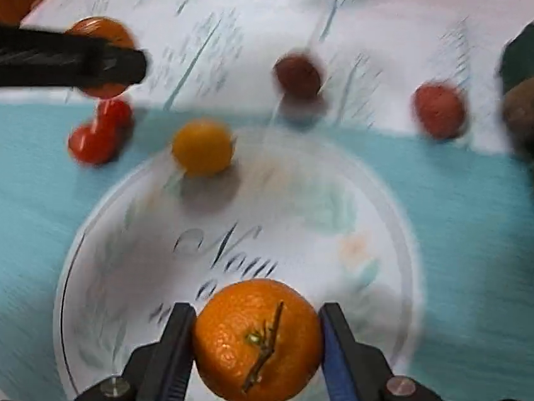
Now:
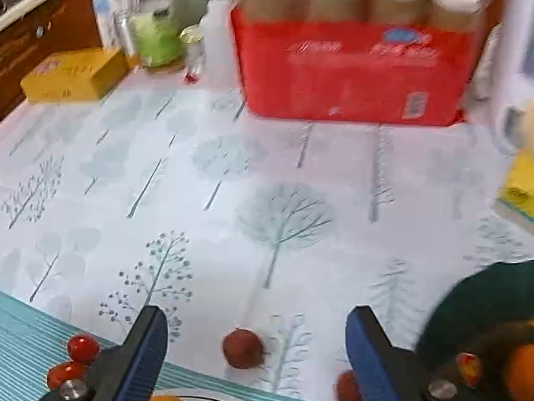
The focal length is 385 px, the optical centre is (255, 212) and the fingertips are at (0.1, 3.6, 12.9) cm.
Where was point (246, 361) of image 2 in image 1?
[301, 82]
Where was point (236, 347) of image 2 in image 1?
[289, 66]
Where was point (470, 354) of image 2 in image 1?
out of view
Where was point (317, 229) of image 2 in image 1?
out of view
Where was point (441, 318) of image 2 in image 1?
[520, 52]
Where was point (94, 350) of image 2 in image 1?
[127, 113]
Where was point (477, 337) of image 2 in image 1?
out of view
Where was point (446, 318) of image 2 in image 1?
[526, 54]
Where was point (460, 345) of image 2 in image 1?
out of view
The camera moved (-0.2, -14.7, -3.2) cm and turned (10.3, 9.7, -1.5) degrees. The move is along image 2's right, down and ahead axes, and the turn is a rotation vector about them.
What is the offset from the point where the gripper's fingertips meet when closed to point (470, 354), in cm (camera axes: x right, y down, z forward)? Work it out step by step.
Same point in image 1: out of view, so can't triangulate
Estimated depth: about 23.1 cm
Right of the camera: about 15.3 cm
Down from the camera: about 10.1 cm
From the fingertips = (right, down, depth) - fingertips = (15.3, 10.1, 23.1) - (0.1, 3.6, 12.9) = (15.2, 6.5, 10.2) cm
Between the fingers? no
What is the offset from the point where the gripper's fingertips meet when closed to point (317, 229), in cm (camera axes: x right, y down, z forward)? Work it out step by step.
Same point in image 1: out of view, so can't triangulate
Estimated depth: about 36.4 cm
Right of the camera = (x - centre x) * depth / focal length = (317 - 255) * 36.4 / 385 = 5.9 cm
Down from the camera = (y - centre y) * depth / focal length = (229 - 212) * 36.4 / 385 = 1.6 cm
From the fingertips = (right, down, depth) - fingertips = (5.9, 1.6, 36.4) - (0.1, 3.6, 12.9) = (5.8, -2.0, 23.5) cm
Between the fingers? no
